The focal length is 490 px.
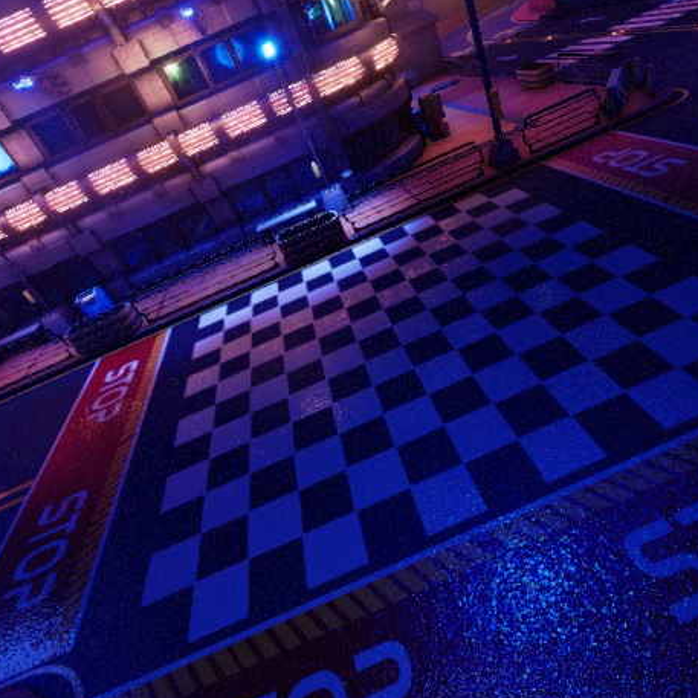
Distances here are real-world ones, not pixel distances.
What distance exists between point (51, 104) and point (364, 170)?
11.0m

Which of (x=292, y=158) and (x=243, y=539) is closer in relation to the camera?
(x=243, y=539)

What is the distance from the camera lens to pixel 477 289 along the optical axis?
1127 centimetres

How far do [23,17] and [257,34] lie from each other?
22.8 ft

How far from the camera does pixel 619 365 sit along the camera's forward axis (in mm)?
7851

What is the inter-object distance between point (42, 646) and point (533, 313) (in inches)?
402

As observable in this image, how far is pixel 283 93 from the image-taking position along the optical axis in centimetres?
1665

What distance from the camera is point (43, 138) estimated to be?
17598mm

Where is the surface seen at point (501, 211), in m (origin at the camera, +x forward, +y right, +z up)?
(14.02, 4.53, 4.09)

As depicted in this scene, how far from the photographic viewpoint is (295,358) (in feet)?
39.4

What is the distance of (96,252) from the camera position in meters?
19.7

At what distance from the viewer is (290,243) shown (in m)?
16.1

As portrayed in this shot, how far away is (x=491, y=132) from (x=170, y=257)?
1429 cm

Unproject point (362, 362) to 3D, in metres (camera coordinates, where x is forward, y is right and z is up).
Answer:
(10.76, 0.32, -0.27)

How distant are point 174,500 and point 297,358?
13.4ft

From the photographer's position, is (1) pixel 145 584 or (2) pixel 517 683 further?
(1) pixel 145 584

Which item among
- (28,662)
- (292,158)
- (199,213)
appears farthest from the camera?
(199,213)

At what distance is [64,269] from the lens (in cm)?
2007

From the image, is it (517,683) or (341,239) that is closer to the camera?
(517,683)

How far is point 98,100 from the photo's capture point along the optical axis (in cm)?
1708

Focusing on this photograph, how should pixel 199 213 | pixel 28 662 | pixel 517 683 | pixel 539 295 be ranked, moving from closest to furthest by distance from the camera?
1. pixel 517 683
2. pixel 28 662
3. pixel 539 295
4. pixel 199 213

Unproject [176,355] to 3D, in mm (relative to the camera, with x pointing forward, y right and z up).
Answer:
(14756, -5060, -128)

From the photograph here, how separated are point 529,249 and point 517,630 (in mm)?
8763
